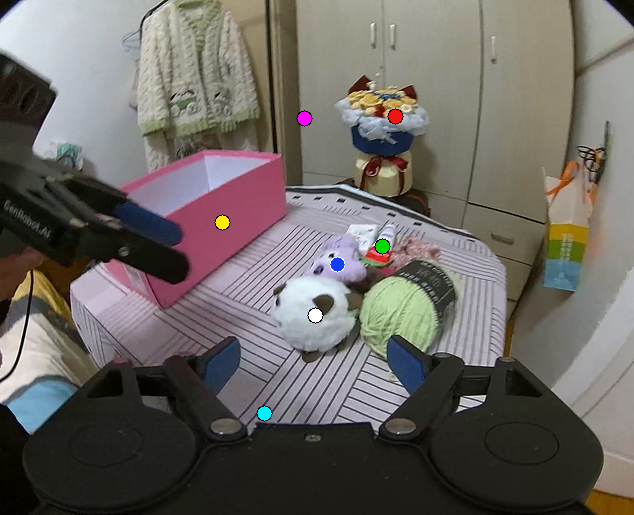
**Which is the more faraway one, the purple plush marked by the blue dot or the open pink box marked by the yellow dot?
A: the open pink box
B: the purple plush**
A: the open pink box

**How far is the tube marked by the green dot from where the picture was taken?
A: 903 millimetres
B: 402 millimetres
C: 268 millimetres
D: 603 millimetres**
B: 402 millimetres

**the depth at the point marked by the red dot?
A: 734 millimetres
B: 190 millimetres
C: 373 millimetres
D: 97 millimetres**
A: 734 millimetres

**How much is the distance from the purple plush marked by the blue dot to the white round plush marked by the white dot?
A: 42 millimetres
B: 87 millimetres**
B: 87 millimetres

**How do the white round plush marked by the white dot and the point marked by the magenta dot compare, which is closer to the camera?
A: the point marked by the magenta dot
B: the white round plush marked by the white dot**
B: the white round plush marked by the white dot

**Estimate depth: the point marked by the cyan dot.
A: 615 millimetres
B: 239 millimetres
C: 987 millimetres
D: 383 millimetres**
B: 239 millimetres

